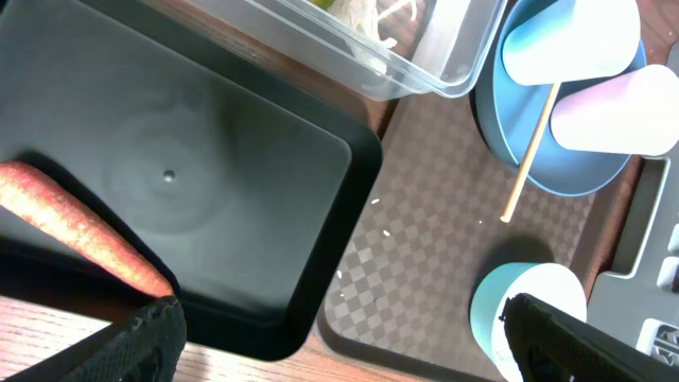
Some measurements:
**Along the direction of approach, how far does the black tray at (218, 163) lie ahead of the tips?
A. 172 mm B. 88 mm C. 336 mm**
A.

**The blue plate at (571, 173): how far in front of the fingers, along the direction the hand points?
A. 358 mm B. 504 mm C. 709 mm D. 255 mm**
D.

**The black tray, left or right of the fingertips, and how much?
A. left: 93 mm B. right: 93 mm**
A.

**Determine the left-right offset of the blue plate from the fingertips.
A. right: 236 mm B. left: 236 mm**
A.

